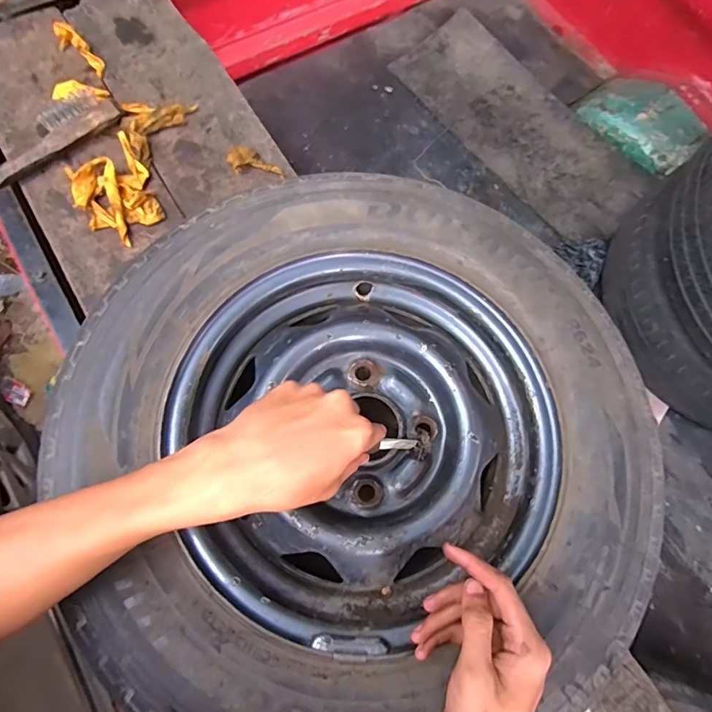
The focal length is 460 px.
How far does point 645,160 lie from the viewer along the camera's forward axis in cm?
104.7

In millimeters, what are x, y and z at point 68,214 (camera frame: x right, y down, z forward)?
(-388, -190, 614)

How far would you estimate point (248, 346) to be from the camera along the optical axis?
0.469 m

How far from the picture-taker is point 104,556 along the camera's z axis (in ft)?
0.934

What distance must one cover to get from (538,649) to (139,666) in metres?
0.282

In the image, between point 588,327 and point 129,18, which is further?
point 129,18

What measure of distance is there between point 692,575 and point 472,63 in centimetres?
121.6

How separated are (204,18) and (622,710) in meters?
1.361

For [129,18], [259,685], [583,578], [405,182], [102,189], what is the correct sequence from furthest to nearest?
[129,18]
[102,189]
[405,182]
[583,578]
[259,685]

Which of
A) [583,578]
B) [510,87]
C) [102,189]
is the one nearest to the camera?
[583,578]

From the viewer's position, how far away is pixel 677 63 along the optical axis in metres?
1.083

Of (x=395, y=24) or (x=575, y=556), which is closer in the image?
(x=575, y=556)

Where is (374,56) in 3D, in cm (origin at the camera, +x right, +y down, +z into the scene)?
(4.6, -75.9, 115.6)

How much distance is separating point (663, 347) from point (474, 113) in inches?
27.55

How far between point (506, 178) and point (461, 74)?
0.309 metres

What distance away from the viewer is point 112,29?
715 millimetres

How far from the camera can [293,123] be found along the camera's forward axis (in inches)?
42.19

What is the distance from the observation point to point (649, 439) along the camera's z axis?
42.0cm

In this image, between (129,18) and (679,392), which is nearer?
(129,18)

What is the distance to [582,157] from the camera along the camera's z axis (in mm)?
1079

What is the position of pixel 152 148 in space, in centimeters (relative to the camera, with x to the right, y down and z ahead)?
(-29.4, -29.8, 65.7)

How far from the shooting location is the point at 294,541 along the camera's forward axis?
1.301 feet

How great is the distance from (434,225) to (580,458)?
0.268 m
